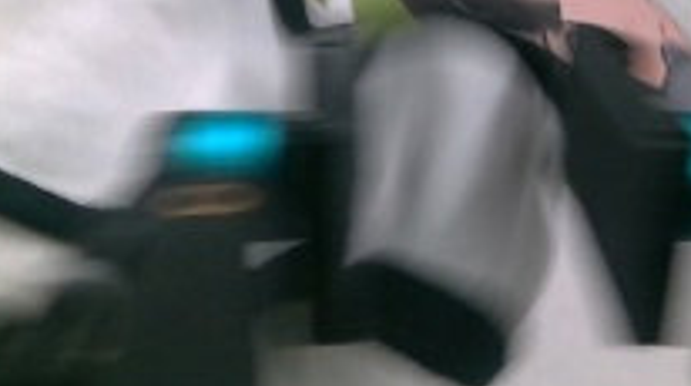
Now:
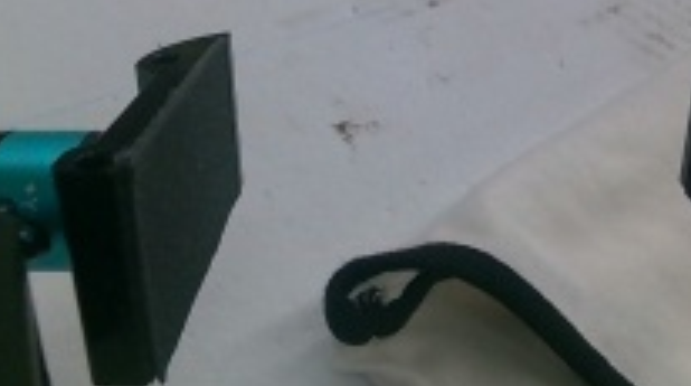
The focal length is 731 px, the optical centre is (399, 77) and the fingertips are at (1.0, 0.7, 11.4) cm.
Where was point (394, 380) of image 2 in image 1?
out of view
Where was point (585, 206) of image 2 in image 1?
out of view
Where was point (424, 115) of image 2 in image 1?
out of view
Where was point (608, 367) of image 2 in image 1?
out of view
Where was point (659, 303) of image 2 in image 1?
[86, 87]
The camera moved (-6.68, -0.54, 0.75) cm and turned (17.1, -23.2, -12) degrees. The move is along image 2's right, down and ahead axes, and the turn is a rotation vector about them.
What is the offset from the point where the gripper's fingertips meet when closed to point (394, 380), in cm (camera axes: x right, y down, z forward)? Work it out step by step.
Same point in image 1: out of view, so can't triangulate
Estimated depth ~ 14.5 cm
Right of the camera = (x - centre x) * depth / focal length = (394 - 399) * 14.5 / 731 = -0.1 cm
Down from the camera = (y - centre y) * depth / focal length = (380 - 77) * 14.5 / 731 = 6.0 cm
Offset = (right, down, depth) - fingertips = (-0.1, 6.0, 14.5) - (1.0, 0.7, 11.4) = (-1.1, 5.3, 3.1) cm
Between the fingers? no
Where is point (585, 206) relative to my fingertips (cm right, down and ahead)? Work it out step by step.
Same point in image 1: out of view, so can't triangulate
Estimated depth ~ 19.5 cm
Right of the camera = (x - centre x) * depth / focal length = (585 - 399) * 19.5 / 731 = 5.0 cm
Down from the camera = (y - centre y) * depth / focal length = (206 - 77) * 19.5 / 731 = 3.4 cm
Offset = (right, down, depth) - fingertips = (5.0, 3.4, 19.5) - (1.0, 0.7, 11.4) = (4.0, 2.7, 8.1) cm
Between the fingers? no
